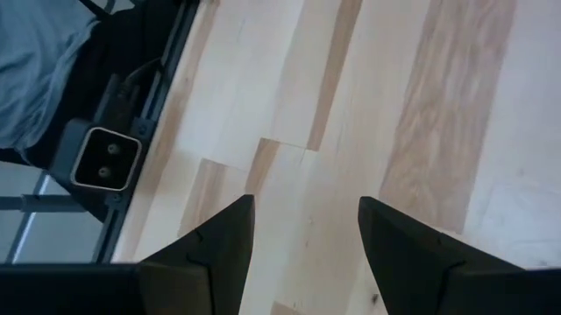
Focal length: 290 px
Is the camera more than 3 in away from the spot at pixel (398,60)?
Yep
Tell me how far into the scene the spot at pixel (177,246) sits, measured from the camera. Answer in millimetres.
66 mm
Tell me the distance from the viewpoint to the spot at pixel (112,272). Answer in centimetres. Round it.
4 cm
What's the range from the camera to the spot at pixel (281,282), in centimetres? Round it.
18 cm
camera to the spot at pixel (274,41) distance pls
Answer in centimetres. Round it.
21 cm
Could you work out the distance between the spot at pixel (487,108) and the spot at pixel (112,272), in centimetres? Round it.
19 cm
